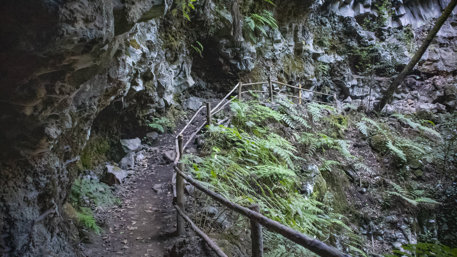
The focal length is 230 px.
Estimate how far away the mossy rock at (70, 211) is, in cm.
344.3
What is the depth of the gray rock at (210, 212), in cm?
337.3
